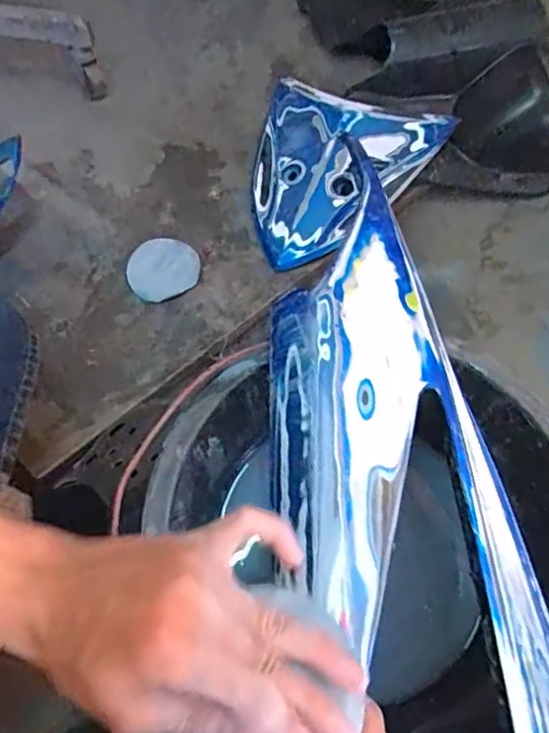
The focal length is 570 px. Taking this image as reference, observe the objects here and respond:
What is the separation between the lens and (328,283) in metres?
0.406

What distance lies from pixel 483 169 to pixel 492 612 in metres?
0.718

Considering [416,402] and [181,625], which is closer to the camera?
[181,625]

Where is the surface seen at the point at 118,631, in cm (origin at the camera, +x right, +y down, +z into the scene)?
(-6.7, 11.4, 24.6)

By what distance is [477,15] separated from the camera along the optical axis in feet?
2.724

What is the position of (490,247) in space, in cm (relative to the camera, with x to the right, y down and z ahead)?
(30.5, -16.8, 81.4)

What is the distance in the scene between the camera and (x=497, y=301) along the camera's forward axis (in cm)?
78.2

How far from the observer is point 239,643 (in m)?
0.262

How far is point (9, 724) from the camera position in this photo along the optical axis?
0.544m

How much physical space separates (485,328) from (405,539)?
347mm

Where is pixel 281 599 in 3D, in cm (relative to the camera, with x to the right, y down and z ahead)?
(0.4, 12.1, 30.0)

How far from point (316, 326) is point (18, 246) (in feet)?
1.817

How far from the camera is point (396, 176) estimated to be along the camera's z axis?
78.5 centimetres

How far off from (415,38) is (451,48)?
55 mm

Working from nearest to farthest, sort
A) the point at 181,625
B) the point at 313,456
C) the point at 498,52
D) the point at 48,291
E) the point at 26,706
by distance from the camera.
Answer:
the point at 181,625 → the point at 313,456 → the point at 26,706 → the point at 48,291 → the point at 498,52

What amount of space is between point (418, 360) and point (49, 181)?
0.651 m

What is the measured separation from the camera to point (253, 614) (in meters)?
0.283

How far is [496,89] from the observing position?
2.748 feet

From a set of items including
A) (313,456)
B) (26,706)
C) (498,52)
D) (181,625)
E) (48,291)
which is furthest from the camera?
(498,52)

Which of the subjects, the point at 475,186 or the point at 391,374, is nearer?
the point at 391,374

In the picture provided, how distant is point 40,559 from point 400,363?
0.237 metres

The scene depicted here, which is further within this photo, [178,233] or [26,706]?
[178,233]

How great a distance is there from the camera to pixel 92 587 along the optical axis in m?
0.269
